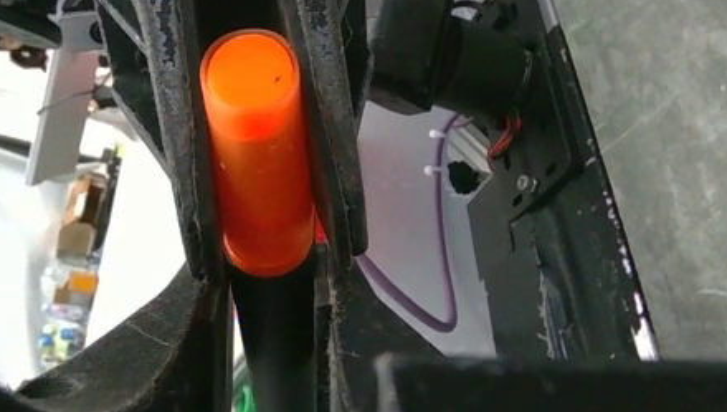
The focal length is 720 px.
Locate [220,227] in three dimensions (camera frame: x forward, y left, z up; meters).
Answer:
(0.114, 0.023, -0.003)

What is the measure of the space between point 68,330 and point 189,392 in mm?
2791

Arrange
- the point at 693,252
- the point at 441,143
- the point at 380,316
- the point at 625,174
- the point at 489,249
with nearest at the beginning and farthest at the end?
the point at 380,316 < the point at 693,252 < the point at 625,174 < the point at 489,249 < the point at 441,143

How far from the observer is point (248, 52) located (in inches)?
4.37

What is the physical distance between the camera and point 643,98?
401 millimetres

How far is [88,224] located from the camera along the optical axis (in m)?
2.909

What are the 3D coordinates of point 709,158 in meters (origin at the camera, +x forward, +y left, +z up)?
(0.352, -0.164, 0.023)

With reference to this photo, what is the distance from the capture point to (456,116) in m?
0.583

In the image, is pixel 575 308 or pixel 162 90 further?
pixel 575 308

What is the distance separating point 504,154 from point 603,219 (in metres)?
0.106

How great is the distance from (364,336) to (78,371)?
3.4cm

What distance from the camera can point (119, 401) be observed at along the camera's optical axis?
61 millimetres

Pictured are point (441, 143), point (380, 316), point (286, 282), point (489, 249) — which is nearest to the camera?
point (380, 316)

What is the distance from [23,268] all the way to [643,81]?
2.992 metres

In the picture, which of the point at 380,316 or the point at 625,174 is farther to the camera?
the point at 625,174

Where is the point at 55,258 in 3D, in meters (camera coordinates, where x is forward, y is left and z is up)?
(2.812, 1.242, -0.213)

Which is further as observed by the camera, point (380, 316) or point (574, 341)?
point (574, 341)

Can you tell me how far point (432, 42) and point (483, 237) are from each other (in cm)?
14.6

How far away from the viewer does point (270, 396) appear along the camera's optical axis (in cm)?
14.5

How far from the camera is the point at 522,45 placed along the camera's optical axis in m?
0.488

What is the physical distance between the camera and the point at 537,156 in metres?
0.463

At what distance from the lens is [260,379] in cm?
14.2

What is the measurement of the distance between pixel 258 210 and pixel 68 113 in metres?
1.011
